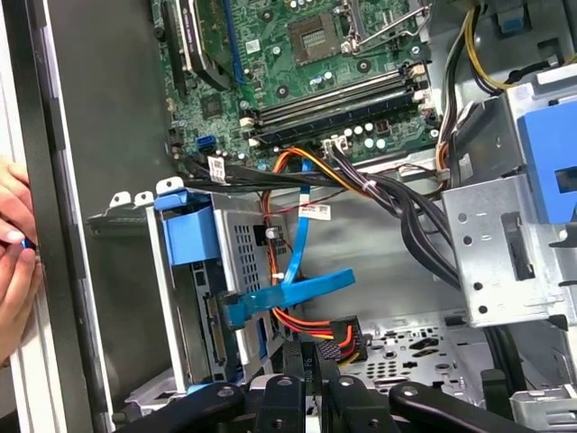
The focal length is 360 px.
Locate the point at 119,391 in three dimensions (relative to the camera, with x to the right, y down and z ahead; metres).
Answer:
(-0.099, 0.101, 0.210)

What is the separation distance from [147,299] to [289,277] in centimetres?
11.0

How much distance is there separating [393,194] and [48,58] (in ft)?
0.769

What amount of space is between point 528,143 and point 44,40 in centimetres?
26.6

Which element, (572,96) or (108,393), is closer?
(572,96)

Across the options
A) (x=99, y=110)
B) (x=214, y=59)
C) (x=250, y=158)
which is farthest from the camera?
(x=250, y=158)

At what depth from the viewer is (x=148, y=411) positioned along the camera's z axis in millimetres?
203

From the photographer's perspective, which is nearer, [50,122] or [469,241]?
[469,241]

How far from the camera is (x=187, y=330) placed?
0.202m

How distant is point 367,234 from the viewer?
0.327m

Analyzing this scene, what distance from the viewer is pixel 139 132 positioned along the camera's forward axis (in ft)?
1.009

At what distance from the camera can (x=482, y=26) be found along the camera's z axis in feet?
0.967

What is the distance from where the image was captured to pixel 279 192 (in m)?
0.329

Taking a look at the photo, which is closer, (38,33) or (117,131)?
(38,33)

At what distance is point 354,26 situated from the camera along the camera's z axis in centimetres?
30.7

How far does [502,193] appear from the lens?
15.1 centimetres

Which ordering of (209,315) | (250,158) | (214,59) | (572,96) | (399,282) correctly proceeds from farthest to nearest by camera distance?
(250,158), (399,282), (214,59), (209,315), (572,96)

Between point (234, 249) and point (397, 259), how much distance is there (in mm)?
166

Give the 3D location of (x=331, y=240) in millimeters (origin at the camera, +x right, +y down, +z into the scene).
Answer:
(42, 19, 336)

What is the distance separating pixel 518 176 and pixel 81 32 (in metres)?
0.286

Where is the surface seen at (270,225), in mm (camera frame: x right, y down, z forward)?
(-12, 4, 273)

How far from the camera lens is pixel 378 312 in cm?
32.4

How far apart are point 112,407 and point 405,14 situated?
34.0cm
